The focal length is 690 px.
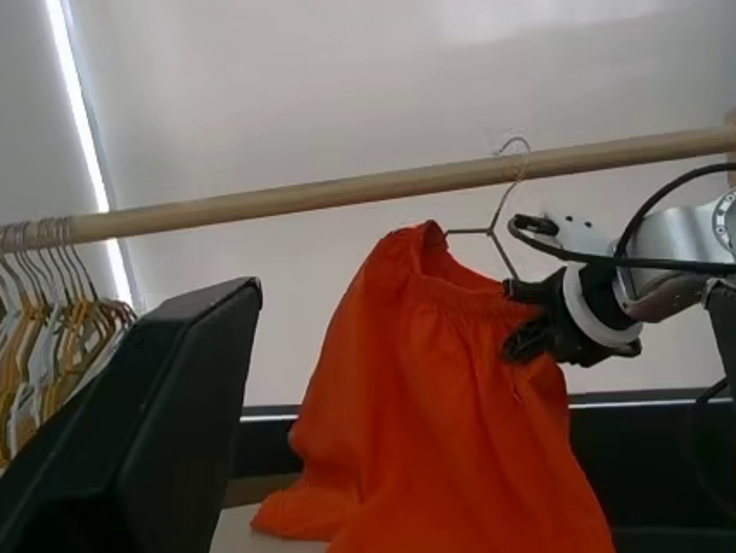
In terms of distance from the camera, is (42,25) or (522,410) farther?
(42,25)

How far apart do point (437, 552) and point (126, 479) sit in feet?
1.891

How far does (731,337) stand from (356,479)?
0.606 metres

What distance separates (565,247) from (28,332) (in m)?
0.649

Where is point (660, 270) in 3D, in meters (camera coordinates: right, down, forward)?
(0.179, -0.004, 0.407)

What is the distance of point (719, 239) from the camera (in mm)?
390

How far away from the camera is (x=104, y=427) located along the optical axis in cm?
6.8

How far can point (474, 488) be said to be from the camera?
59.8cm

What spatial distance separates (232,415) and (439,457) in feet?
1.859

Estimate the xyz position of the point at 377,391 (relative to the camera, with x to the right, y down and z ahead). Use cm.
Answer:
(1.0, 11.0, 66.3)

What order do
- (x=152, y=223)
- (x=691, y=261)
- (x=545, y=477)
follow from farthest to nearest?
(x=152, y=223) → (x=545, y=477) → (x=691, y=261)

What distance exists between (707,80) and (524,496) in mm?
631

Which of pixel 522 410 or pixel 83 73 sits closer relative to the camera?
pixel 522 410

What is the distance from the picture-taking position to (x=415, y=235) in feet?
2.100

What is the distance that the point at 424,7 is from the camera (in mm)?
949

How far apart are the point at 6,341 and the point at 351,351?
42.6 centimetres

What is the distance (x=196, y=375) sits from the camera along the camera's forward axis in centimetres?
7.9

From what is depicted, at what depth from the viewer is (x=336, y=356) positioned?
0.696 m

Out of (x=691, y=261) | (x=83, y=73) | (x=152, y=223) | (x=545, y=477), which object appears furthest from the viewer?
(x=83, y=73)

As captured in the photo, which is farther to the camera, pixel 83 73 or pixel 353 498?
pixel 83 73

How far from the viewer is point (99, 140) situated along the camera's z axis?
3.737ft

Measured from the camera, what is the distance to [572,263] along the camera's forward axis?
1.566ft

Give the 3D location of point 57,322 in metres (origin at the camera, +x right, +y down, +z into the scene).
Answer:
(-0.365, 0.054, 0.836)
